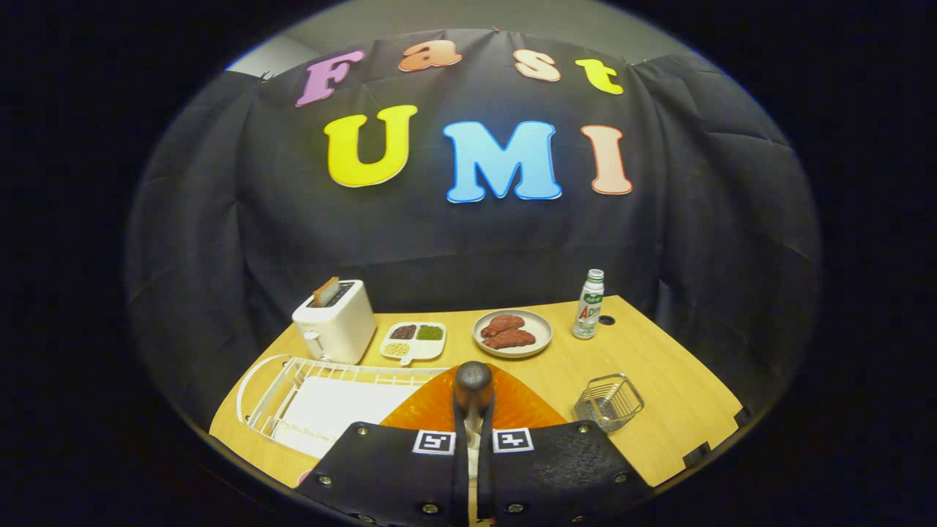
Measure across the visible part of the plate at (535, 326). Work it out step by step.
True span ≈ 19.9 cm
Opposite edges: (473, 333), (552, 333)
Apparent span = 552 - 473 = 79 px
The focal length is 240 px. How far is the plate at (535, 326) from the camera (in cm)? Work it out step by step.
Distance from the camera = focal length × true span / apparent span = 240 × 19.9 / 79 = 60.5 cm
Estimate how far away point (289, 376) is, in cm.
35.9
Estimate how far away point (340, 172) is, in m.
0.61
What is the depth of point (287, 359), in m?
0.44
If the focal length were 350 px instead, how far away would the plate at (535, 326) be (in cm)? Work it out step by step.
Distance from the camera = focal length × true span / apparent span = 350 × 19.9 / 79 = 88.2 cm
